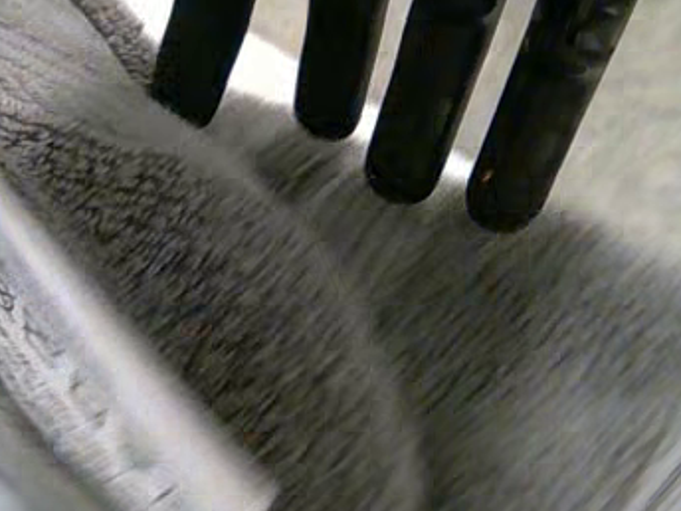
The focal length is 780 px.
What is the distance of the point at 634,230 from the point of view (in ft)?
1.721

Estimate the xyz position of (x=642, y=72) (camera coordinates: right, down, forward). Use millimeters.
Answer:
(185, -113, 512)

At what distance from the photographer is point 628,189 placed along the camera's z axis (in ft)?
1.718

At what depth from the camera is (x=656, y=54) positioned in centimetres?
50.7

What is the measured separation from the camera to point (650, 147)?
1.689 feet

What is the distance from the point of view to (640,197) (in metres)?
0.521

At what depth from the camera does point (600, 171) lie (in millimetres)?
530

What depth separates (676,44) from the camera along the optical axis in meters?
0.501

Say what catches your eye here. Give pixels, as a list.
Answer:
- white care label [105, 391]

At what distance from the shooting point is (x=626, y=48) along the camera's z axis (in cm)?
51.4
